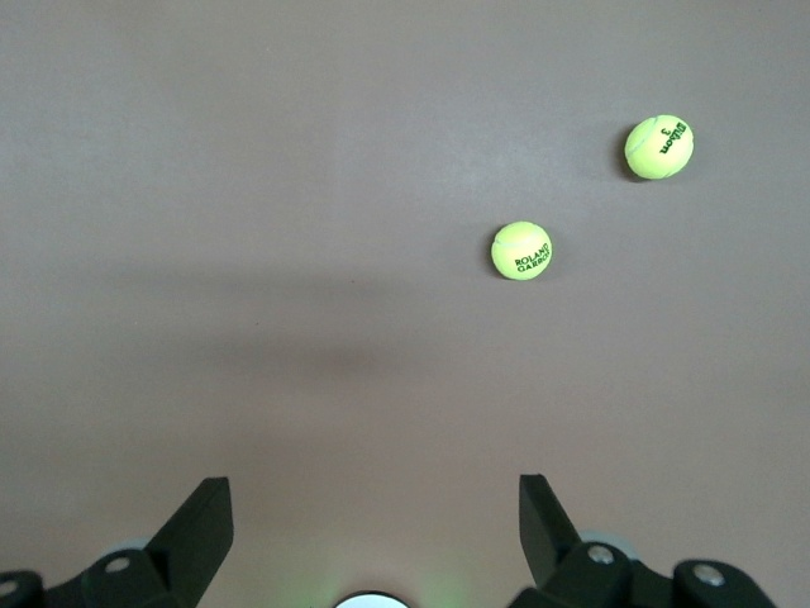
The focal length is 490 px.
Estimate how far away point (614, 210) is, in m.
0.599
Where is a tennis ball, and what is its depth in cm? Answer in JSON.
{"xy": [660, 145], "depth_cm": 52.8}
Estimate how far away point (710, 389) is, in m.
0.636
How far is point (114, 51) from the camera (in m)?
0.578
